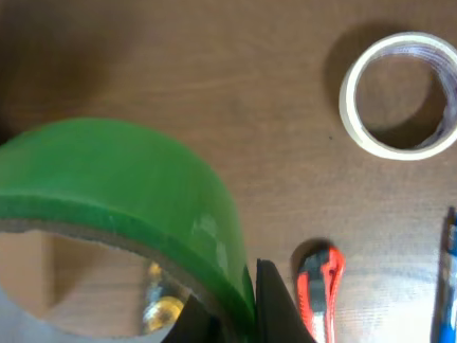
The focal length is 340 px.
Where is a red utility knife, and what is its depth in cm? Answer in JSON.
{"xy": [321, 272], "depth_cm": 26.7}
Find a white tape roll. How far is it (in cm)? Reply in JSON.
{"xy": [419, 46], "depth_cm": 25.2}
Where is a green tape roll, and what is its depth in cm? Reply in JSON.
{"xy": [92, 179], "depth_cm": 7.0}
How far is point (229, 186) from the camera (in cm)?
28.1
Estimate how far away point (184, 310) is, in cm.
6.6
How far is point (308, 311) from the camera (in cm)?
27.0
